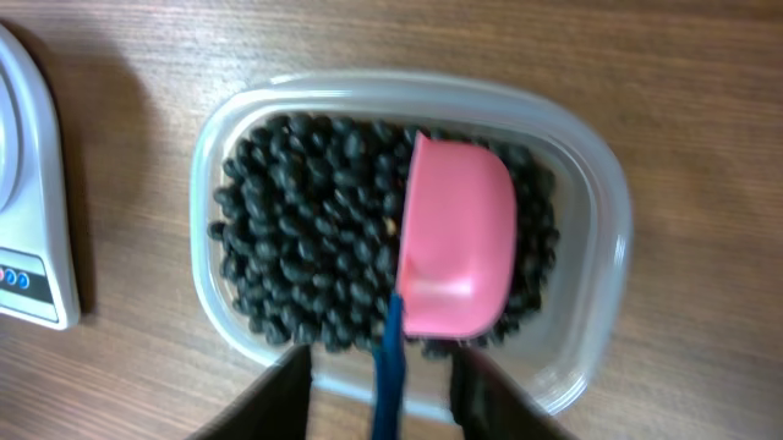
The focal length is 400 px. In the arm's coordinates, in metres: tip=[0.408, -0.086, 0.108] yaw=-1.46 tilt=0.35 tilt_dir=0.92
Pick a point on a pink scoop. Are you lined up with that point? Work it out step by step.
Pink scoop: at (460, 202)
Going straight down, the gripper lands at: (417, 304)
Gap right in the image ≈ 0.012 m
Gap up in the image ≈ 0.034 m
Image right, in the arm's axes = (cos(yaw), sin(yaw)) = (cos(-1.46), sin(-1.46)) = (0.111, -0.994)
Image up, in the arm's axes = (-sin(yaw), cos(yaw)) = (0.994, 0.111)
Move = gap right × image right + gap up × image up = 0.012 × (0.111, -0.994) + 0.034 × (0.994, 0.111) = (0.035, -0.008) m
Target = tip + move = (0.408, -0.086) + (0.035, -0.008) = (0.443, -0.094) m
Length of the move = √(0.035² + (-0.008)²) = 0.036 m
Lined up (within 0.02 m)? 0.036 ≥ 0.02, so no
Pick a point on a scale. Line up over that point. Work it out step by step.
Scale: at (39, 300)
Going straight down, the gripper lands at: (417, 304)
Gap right in the image ≈ -0.295 m
Gap up in the image ≈ -0.062 m
Image right, in the arm's axes = (cos(yaw), sin(yaw)) = (cos(-1.46), sin(-1.46)) = (0.111, -0.994)
Image up, in the arm's axes = (-sin(yaw), cos(yaw)) = (0.994, 0.111)
Move = gap right × image right + gap up × image up = -0.295 × (0.111, -0.994) + (-0.062) × (0.994, 0.111) = (-0.094, 0.286) m
Target = tip + move = (0.408, -0.086) + (-0.094, 0.286) = (0.314, 0.200) m
Length of the move = √((-0.094)² + 0.286²) = 0.301 m
Lined up to begin with (within 0.02 m)? 0.301 ≥ 0.02, so no
